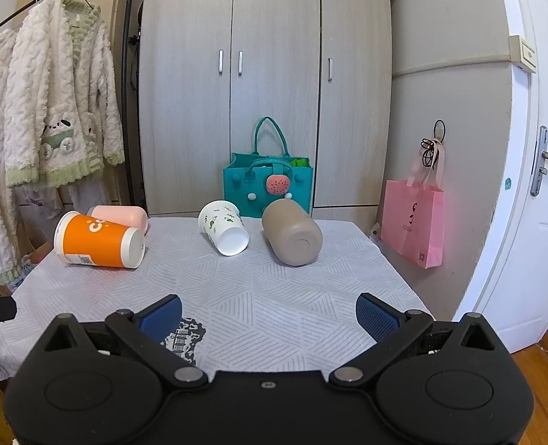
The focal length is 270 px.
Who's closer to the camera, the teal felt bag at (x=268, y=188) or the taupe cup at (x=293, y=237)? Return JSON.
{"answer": "taupe cup"}
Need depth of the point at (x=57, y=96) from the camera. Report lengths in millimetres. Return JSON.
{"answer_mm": 520}
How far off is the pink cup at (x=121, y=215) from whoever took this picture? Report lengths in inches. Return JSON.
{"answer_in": 16.6}
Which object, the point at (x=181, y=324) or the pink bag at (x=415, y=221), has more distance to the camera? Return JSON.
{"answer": "pink bag at (x=415, y=221)"}
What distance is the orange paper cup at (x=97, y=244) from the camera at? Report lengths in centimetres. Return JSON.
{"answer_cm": 32.4}
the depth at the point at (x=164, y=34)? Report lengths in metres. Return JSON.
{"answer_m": 0.776}
